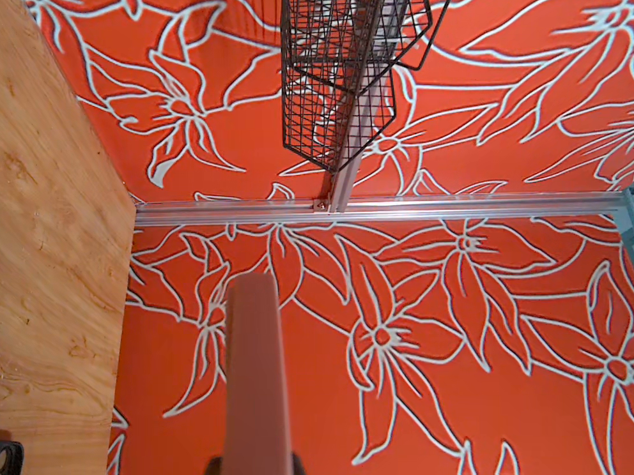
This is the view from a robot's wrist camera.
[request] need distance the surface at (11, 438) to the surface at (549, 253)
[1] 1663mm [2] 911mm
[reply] 2
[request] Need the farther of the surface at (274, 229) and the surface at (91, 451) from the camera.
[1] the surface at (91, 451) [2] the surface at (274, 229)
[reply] 2
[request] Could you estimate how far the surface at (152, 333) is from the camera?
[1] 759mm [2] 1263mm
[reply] 1
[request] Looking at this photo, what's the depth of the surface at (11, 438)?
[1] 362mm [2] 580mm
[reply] 1
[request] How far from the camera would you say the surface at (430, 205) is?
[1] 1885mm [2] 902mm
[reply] 2
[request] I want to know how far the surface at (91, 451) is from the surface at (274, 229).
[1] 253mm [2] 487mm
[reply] 2
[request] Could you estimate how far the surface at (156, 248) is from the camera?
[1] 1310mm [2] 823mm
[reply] 2
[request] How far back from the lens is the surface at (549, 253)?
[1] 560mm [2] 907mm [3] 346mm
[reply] 2
